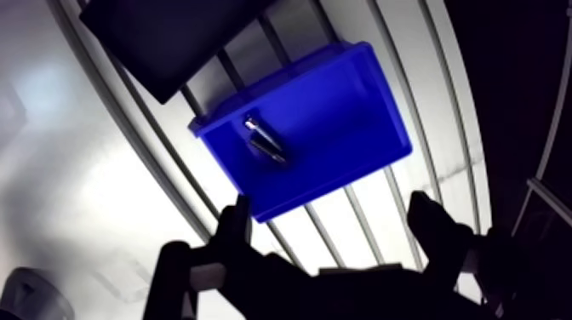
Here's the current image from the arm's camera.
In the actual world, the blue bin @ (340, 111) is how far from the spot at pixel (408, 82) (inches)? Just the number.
3.1

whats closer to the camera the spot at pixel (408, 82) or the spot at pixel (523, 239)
spot at pixel (408, 82)

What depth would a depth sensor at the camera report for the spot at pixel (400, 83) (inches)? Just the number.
12.3

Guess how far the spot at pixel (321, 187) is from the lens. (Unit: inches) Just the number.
11.0

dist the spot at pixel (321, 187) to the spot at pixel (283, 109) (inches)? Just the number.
3.5

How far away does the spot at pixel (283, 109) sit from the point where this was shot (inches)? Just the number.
12.5

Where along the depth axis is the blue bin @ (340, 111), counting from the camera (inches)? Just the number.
12.5

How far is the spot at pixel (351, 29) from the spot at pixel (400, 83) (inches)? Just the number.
3.1

